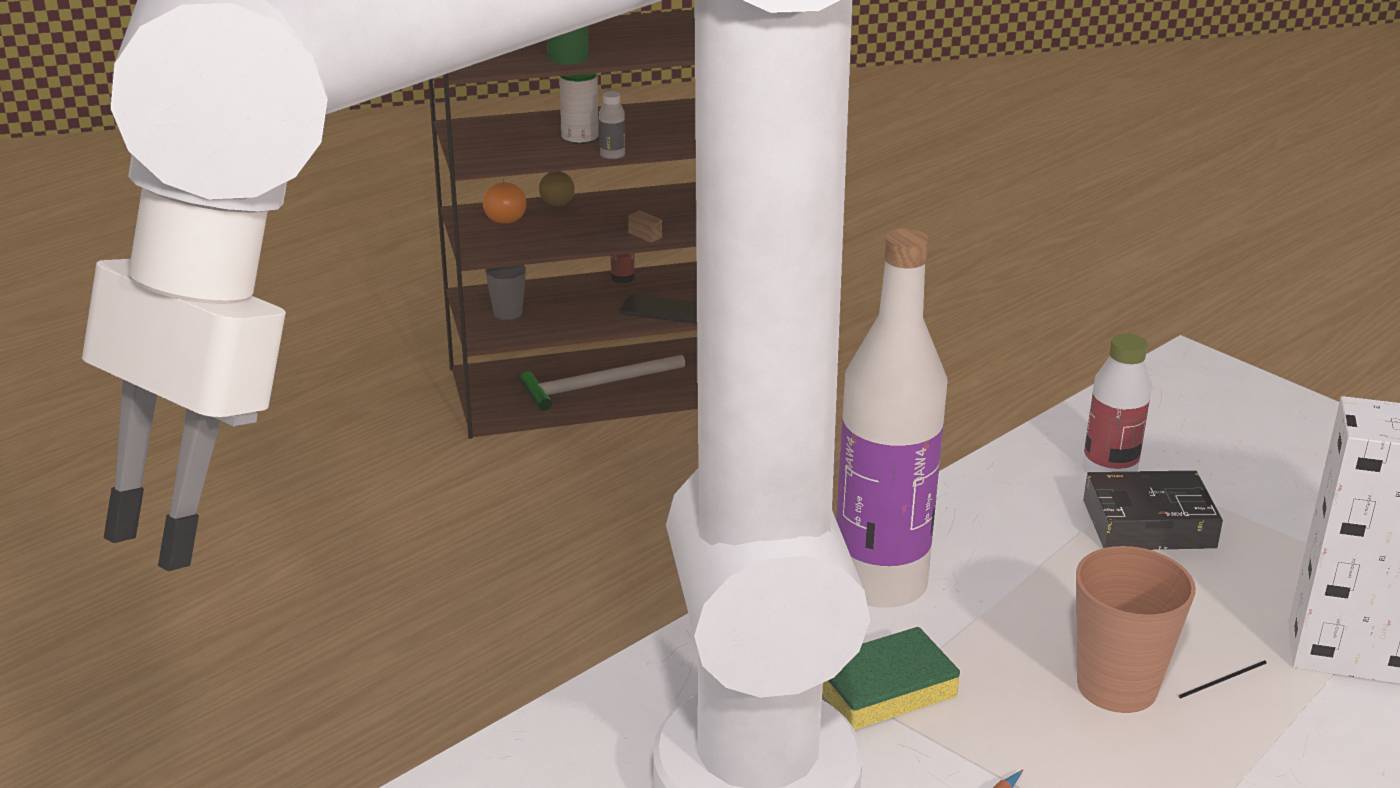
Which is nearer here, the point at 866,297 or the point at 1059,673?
the point at 1059,673

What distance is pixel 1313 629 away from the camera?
1.27 m

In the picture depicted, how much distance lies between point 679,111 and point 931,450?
6.552 ft

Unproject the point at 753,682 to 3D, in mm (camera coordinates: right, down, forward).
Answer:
(33, 176, 1054)

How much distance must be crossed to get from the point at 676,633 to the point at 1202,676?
1.289 feet

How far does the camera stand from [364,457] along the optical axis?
3133mm

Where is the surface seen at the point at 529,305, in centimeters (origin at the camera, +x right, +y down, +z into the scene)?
(-32.2, -16.7, 326.0)

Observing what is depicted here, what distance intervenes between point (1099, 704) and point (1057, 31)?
4.04 m

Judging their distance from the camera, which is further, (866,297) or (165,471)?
(866,297)

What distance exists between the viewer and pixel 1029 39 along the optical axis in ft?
16.38

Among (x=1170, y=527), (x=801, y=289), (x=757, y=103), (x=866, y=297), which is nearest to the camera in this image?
(x=757, y=103)

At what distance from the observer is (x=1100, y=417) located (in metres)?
1.48

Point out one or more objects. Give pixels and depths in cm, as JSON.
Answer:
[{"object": "bottle", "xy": [893, 435], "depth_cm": 126.8}, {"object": "sponge", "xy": [892, 678], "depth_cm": 123.4}]

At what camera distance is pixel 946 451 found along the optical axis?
3.17 meters

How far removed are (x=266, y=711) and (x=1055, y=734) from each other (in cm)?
160.7

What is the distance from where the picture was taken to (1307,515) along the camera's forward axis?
1.46m

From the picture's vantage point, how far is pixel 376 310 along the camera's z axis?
3.62 metres

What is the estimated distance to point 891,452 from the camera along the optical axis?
1275 mm
